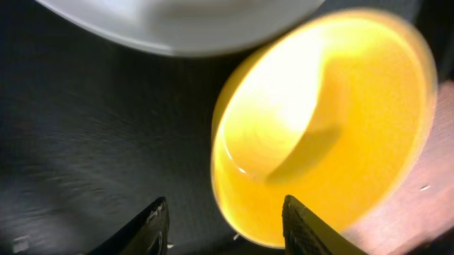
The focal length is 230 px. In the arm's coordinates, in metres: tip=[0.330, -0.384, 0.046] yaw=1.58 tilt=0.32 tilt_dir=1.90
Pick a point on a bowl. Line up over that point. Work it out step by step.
Bowl: pixel (333, 121)
Going straight down, the gripper lands at: (199, 152)
Error right in the picture ≈ 0.089 m
Error up in the picture ≈ 0.016 m
Picture right, in the arm's axes = (cos(yaw), sin(yaw)) = (cos(1.58), sin(1.58)) = (-0.009, 1.000)
Picture up, in the arm's axes = (-sin(yaw), cos(yaw)) = (-1.000, -0.009)
Move = error right × picture right + error up × picture up = 0.089 × (-0.009, 1.000) + 0.016 × (-1.000, -0.009) = (-0.017, 0.089) m
Target = tip + move = (0.330, -0.384) + (-0.017, 0.089) = (0.313, -0.295) m
Length of the move = √((-0.017)² + 0.089²) = 0.091 m
Already lined up (within 0.02 m)? 0.091 ≥ 0.02, so no
